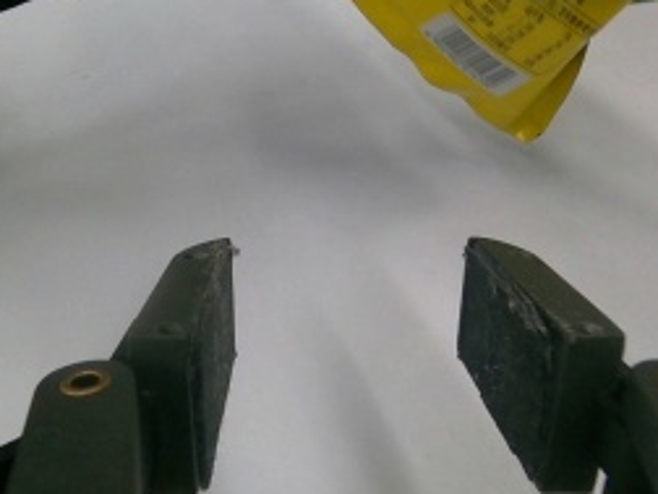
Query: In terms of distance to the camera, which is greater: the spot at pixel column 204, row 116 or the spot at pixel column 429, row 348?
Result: the spot at pixel column 204, row 116
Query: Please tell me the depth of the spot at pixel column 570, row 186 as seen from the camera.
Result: 203 mm
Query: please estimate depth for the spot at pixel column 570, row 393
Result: 73 mm
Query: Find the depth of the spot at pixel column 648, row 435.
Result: 63 mm
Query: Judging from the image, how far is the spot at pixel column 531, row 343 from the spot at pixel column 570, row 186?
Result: 142 mm
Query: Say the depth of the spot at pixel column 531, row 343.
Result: 78 mm
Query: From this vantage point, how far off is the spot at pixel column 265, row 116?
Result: 251 mm
